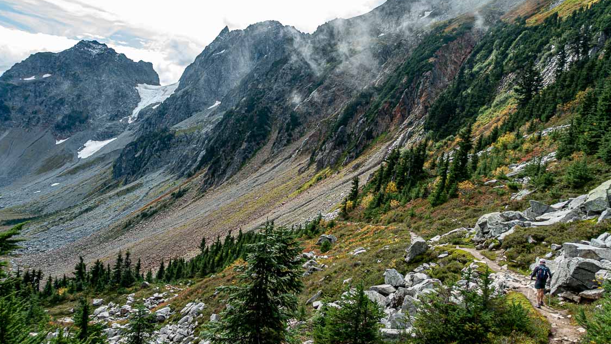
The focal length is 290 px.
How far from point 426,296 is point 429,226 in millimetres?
16997

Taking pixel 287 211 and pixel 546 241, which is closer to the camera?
pixel 546 241

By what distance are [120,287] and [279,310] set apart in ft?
133

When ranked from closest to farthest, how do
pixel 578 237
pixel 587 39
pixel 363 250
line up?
pixel 578 237 < pixel 363 250 < pixel 587 39

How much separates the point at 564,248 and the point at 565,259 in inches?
46.2

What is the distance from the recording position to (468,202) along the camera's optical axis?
2819 cm

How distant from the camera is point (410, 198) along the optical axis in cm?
3819

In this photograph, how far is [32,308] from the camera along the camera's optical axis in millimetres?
23741

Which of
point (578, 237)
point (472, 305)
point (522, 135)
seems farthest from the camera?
point (522, 135)

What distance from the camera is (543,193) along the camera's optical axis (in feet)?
71.9

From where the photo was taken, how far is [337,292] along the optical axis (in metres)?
18.1

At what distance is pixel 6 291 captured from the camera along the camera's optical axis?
28.9 feet

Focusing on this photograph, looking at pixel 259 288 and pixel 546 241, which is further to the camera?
pixel 546 241

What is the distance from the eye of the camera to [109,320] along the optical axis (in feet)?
92.6

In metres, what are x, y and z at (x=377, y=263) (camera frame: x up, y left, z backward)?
(-6.42, -5.07, -20.35)

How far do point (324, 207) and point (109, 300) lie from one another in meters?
35.9

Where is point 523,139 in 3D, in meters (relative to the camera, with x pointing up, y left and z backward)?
(4.15, -28.13, -37.66)

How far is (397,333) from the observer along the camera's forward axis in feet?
35.8

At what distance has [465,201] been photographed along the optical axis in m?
28.7

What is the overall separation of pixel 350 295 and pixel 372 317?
0.97 meters

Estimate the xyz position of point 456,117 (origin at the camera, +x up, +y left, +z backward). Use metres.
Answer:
(12.45, -34.99, -67.38)

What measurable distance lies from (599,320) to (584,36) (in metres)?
71.0
